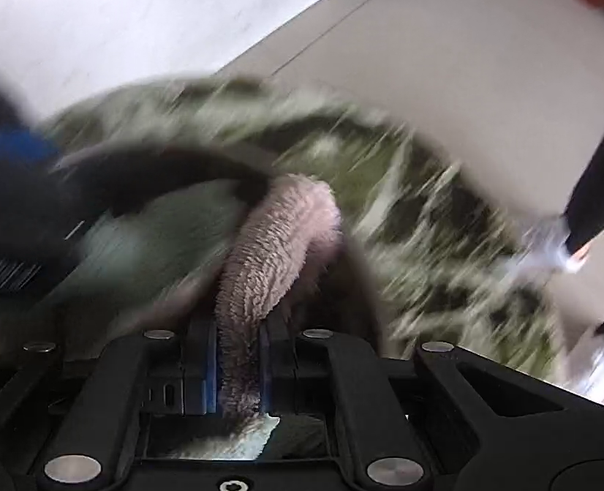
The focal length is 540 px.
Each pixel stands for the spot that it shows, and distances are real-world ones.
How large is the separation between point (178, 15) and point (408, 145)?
605mm

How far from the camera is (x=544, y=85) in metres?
1.14

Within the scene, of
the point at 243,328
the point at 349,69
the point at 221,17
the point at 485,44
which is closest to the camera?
the point at 243,328

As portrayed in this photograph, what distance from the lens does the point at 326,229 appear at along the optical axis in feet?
0.48

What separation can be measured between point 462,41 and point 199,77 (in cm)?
104.5

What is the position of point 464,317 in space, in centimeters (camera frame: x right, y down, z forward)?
(7.5, 3.4, 24.2)

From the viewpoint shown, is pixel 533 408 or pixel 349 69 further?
pixel 349 69

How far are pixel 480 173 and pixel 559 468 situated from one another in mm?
979

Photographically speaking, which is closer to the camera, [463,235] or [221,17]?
[463,235]

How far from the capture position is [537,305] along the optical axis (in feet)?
0.82

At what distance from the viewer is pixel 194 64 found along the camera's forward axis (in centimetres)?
89.1

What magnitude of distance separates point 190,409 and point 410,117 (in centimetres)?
97.5

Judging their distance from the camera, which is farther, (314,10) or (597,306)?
(314,10)

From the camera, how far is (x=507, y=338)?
0.789ft

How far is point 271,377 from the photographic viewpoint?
0.352 ft

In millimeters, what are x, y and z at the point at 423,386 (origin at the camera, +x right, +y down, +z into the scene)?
(22, 25, 93)

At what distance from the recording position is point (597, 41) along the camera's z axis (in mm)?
1284

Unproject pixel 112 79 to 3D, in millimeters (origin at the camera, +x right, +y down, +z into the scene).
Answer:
(-272, -238, 732)

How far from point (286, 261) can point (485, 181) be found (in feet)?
3.00

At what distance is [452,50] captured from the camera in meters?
1.13

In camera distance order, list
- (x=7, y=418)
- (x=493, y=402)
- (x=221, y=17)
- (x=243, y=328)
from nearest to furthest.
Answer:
1. (x=7, y=418)
2. (x=493, y=402)
3. (x=243, y=328)
4. (x=221, y=17)

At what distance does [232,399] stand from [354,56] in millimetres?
1037

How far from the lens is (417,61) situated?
3.587 ft
